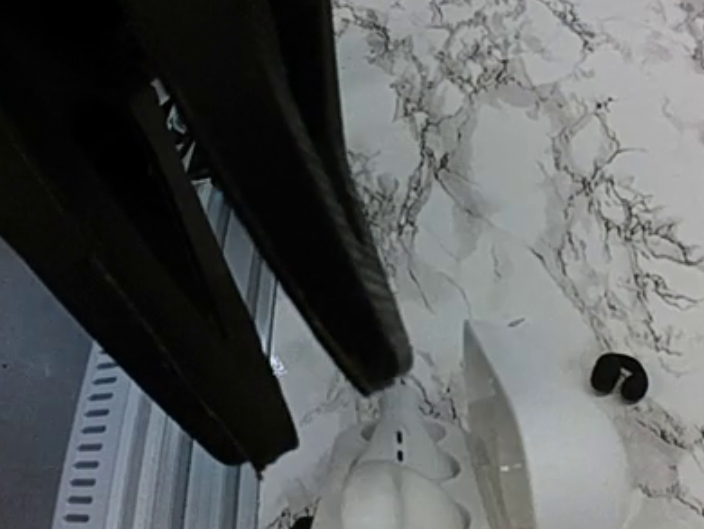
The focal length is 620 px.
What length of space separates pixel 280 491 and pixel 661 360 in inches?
7.41

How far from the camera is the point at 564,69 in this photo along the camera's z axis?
41.7 centimetres

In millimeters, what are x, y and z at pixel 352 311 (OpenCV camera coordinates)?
(0, 5, 61)

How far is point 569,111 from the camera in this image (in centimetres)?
38.7

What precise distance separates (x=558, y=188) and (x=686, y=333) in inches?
4.67

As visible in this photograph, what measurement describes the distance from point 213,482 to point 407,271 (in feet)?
0.500

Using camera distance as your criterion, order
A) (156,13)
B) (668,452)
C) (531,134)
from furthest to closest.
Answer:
(531,134) → (668,452) → (156,13)

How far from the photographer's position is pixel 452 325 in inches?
12.24

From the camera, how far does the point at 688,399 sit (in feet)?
0.810

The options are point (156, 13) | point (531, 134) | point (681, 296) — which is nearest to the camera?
point (156, 13)

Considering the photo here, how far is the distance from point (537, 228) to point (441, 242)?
5.4 centimetres

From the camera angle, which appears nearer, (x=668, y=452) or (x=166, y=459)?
(x=668, y=452)

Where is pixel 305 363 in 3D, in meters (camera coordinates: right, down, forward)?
(-0.024, 0.052, 0.322)

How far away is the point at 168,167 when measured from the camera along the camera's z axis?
9.5 cm

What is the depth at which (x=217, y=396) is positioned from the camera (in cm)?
6.5

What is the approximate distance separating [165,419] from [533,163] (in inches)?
10.34

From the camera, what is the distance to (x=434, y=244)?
34.8 centimetres

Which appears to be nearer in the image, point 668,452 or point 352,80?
point 668,452

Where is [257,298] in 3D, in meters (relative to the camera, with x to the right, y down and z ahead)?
(-0.055, 0.020, 0.362)

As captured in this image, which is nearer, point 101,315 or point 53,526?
point 101,315

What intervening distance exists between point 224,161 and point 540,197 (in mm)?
316

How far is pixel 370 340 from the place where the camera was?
0.204 ft

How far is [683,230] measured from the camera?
0.303m
